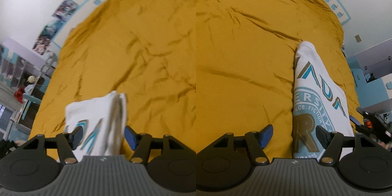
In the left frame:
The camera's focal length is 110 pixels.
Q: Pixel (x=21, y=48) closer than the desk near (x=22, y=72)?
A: yep
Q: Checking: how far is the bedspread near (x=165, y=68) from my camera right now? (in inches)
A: 7.4 in.
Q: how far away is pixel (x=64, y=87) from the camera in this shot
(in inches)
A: 29.0 in from the camera.
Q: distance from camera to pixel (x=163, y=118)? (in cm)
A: It's about 14.4 cm away.
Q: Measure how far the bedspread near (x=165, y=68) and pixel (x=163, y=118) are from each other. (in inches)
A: Around 4.2 in, point to point.
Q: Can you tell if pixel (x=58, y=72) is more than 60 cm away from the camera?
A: yep
